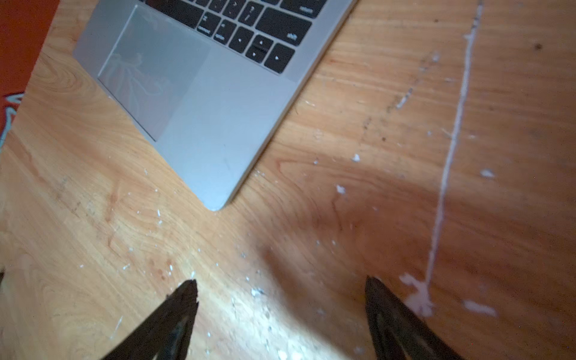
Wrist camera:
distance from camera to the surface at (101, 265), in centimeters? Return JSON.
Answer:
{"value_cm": 18.3}
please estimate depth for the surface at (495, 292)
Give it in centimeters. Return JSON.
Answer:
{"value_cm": 8.2}
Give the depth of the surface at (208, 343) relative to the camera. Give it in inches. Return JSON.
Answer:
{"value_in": 5.1}
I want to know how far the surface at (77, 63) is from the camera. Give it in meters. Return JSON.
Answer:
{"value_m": 0.269}
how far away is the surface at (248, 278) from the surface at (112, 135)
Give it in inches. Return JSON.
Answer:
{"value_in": 7.9}
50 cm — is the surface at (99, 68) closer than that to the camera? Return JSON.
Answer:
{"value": true}
